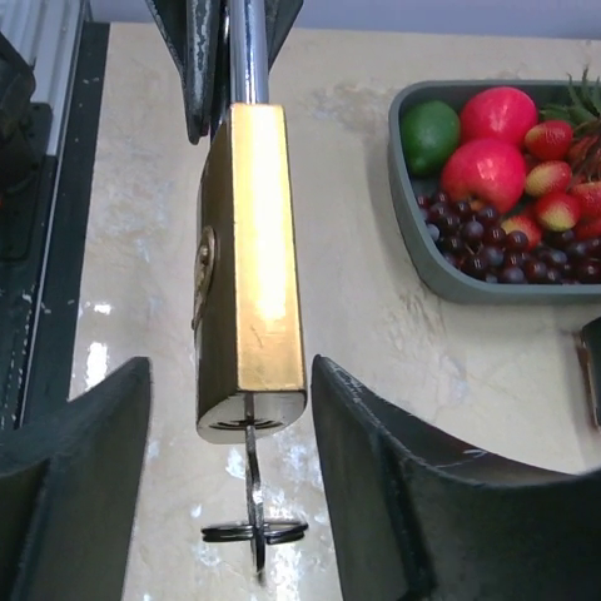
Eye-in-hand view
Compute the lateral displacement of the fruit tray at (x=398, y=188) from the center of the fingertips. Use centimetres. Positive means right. +16
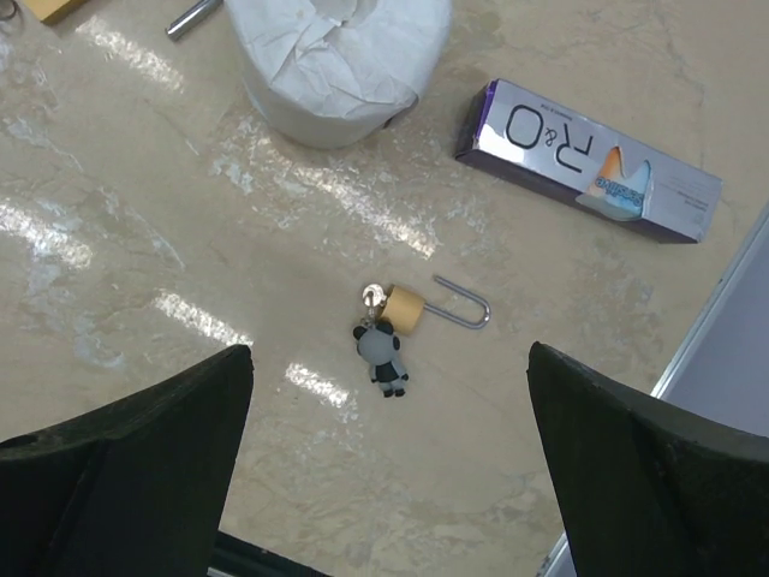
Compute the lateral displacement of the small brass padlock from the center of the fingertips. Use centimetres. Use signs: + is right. +1
